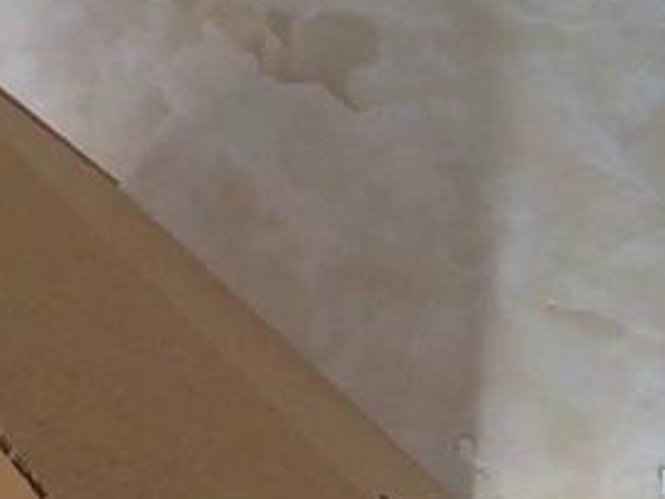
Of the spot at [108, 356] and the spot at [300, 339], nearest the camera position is the spot at [108, 356].
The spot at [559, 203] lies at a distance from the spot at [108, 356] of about nineteen centimetres.
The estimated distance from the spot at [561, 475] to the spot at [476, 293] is five centimetres.
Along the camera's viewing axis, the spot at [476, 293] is twenty-seven centimetres out.
